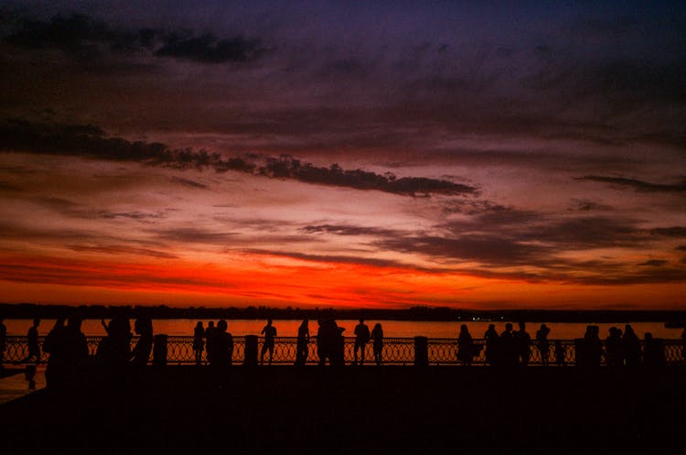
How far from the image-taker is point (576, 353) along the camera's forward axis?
2255 centimetres

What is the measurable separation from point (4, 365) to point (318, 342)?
571 inches

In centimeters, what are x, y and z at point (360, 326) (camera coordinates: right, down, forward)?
(75, 417, 2280)

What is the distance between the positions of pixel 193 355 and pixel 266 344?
2262cm

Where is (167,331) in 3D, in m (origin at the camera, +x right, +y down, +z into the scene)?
(-25.32, 15.07, 78.00)

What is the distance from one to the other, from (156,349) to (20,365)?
296 inches

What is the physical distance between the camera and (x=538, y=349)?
25047 mm

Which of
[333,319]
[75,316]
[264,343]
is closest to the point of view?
[75,316]

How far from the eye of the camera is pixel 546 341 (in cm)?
2319

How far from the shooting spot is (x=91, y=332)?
6662cm

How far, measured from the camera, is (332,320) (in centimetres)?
1744

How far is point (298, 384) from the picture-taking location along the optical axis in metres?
17.3

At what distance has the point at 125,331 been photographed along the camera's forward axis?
42.0 ft

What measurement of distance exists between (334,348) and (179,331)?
2574 inches

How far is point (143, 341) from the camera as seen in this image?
604 inches

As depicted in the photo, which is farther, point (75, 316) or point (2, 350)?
point (2, 350)

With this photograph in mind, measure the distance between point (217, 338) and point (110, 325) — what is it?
436 cm

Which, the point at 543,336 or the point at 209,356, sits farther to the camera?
the point at 543,336

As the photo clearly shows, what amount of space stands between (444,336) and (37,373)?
61870 mm

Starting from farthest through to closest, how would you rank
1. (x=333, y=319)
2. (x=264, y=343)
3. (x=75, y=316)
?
(x=264, y=343)
(x=333, y=319)
(x=75, y=316)

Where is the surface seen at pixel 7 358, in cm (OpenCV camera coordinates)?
(-1998, 780, 3216)

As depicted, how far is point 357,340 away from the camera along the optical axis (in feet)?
73.4

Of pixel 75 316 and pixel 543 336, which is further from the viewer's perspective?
pixel 543 336
